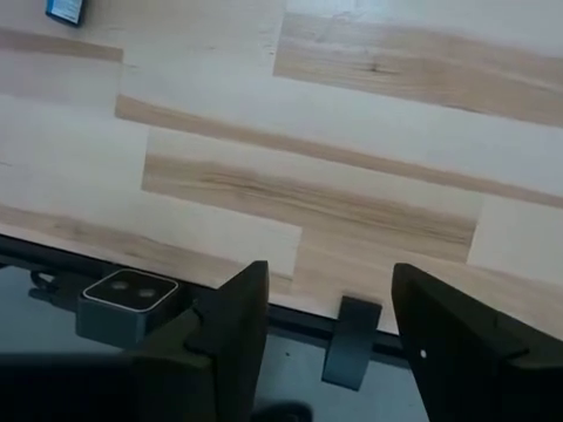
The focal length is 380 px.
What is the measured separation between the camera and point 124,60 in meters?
0.250

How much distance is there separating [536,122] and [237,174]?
17.7cm

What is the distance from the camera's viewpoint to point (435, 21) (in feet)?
0.696

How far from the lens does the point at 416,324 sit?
0.088 metres

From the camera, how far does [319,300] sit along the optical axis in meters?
0.245

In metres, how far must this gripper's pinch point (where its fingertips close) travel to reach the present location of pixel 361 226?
0.131

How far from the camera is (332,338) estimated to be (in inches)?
9.28

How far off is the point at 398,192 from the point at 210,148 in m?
0.120

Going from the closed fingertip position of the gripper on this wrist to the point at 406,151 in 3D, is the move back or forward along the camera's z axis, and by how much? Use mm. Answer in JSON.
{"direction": "forward", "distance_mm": 115}

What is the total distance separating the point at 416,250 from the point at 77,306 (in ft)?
0.656

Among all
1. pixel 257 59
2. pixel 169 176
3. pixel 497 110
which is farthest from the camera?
pixel 169 176

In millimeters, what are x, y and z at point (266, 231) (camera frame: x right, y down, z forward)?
(-9, 13, 246)

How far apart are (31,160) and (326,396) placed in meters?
0.263

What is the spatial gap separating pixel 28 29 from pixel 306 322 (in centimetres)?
26.8

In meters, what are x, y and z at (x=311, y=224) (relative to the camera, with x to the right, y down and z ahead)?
(0.019, 0.008, 0.240)

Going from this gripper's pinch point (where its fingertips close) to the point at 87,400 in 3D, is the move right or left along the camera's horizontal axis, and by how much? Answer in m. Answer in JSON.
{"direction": "left", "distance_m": 0.034}

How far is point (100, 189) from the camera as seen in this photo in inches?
10.42

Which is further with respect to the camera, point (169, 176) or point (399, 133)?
point (169, 176)

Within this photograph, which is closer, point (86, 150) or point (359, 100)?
point (359, 100)

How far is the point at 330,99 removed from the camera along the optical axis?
22.8cm

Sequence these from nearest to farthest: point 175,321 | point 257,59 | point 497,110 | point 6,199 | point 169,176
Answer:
1. point 175,321
2. point 497,110
3. point 257,59
4. point 169,176
5. point 6,199

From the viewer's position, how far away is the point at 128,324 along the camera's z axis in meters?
0.213

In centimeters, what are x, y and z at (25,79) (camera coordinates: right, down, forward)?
(-17.4, -9.0, 26.5)

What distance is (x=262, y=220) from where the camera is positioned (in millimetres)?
246

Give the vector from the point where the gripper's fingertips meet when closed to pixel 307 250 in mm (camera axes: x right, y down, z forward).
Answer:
(2, 6, 134)

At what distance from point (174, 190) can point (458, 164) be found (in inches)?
6.99

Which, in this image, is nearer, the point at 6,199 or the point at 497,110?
the point at 497,110
